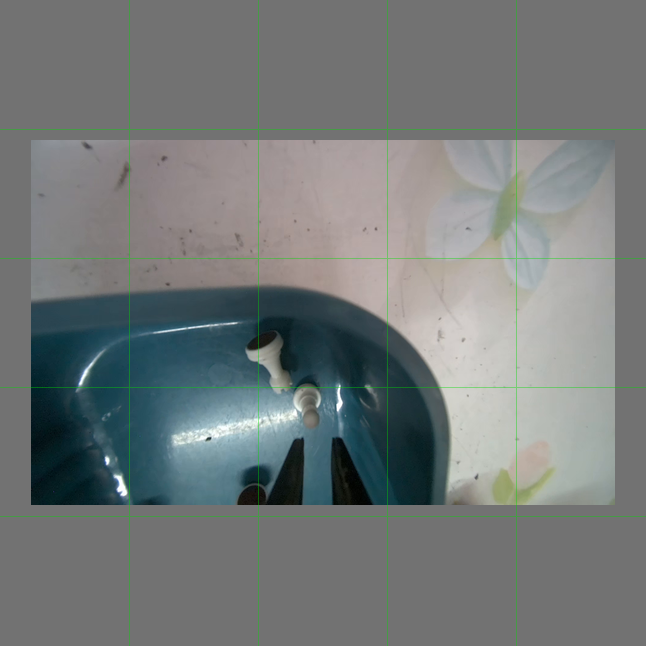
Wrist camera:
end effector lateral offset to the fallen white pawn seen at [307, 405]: left 4 mm
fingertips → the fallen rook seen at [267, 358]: 45 mm
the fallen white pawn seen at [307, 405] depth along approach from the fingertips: 18 mm
